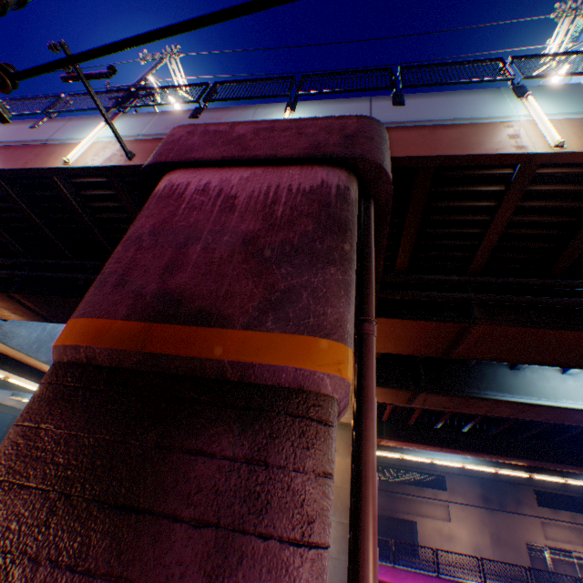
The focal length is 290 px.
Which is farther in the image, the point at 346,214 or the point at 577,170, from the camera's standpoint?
the point at 577,170

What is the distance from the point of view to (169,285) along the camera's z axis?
10.9ft

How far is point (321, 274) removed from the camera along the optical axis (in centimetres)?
319

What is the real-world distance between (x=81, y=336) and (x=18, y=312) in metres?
11.3

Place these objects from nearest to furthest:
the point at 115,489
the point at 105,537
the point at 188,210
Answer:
the point at 105,537 < the point at 115,489 < the point at 188,210

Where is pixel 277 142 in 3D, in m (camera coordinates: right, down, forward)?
(-0.23, -2.42, 4.73)

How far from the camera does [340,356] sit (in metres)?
2.71

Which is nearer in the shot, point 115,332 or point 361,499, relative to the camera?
point 361,499

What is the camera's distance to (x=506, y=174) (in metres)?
5.71

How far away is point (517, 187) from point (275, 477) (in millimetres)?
6593

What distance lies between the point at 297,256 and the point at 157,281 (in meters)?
1.66

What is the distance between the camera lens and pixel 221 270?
133 inches

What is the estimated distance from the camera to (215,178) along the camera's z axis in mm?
4484

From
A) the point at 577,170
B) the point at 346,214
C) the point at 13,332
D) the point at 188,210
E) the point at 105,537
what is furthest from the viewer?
the point at 13,332

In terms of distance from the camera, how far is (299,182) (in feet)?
13.7

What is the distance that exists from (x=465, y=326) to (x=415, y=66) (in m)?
6.66

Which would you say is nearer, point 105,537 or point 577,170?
point 105,537

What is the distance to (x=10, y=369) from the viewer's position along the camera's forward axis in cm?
1328

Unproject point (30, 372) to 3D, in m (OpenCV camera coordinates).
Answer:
(-12.66, 3.91, 14.14)

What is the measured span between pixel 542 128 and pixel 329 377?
633 cm

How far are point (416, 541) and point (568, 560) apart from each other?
1526 centimetres

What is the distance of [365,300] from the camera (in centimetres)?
348

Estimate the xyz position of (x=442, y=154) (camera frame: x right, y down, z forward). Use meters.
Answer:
(2.79, -2.54, 5.40)
